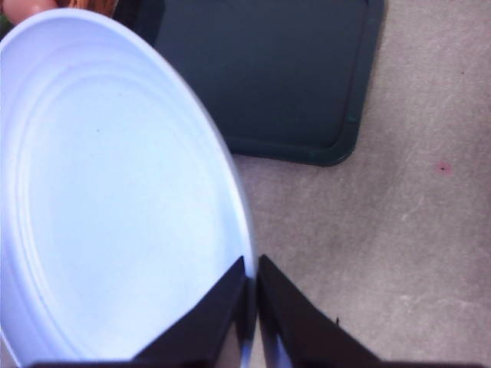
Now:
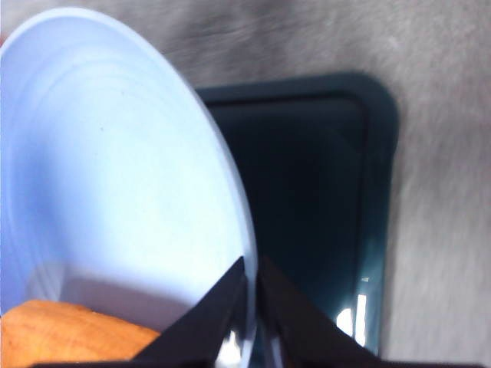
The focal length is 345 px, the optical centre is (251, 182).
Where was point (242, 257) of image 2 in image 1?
on the gripper
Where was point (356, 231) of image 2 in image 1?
[354, 72]
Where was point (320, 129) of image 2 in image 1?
[339, 16]
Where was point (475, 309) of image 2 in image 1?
[416, 109]
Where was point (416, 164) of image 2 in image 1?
[393, 39]
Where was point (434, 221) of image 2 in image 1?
[399, 67]
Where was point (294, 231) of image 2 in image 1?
[313, 75]
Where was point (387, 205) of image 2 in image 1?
[375, 57]
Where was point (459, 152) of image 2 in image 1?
[416, 33]
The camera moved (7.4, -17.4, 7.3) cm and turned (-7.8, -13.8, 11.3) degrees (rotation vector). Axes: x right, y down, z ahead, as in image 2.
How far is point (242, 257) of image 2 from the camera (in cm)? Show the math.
In image 1: it moves with the camera, so can't triangulate
Estimated depth ≈ 11.4 cm
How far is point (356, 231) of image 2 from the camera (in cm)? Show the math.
In image 1: (354, 72)
Lens distortion: small
With the camera's turn undone = (354, 72) rotated by (7.8, 13.8, -11.3) degrees = (429, -28)
Shift in y = -28 - 231 = -259 px
Pixels from centre = -28 - 182 = -210 px
Depth = (focal length · move down - pixels from centre · move ahead) / shift = (345 · (-17.4) - (-210) · 7.3) / (-259) = (-6003 - (-1533)) / (-259) = -4470 / (-259) = 17.3 cm
